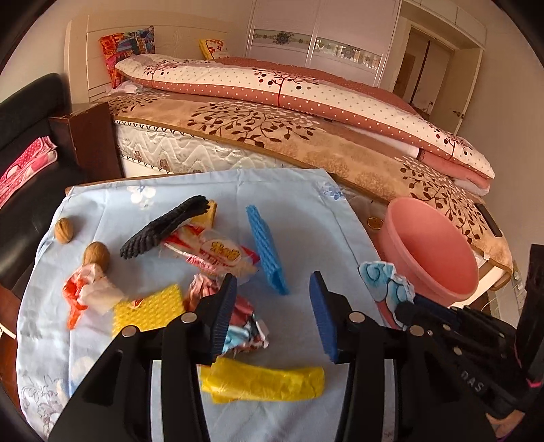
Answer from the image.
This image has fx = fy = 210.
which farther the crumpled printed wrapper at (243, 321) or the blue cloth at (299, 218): the blue cloth
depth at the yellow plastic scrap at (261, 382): 0.119 meters
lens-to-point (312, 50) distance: 1.852 meters
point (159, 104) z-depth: 0.585 meters
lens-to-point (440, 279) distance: 0.330 meters
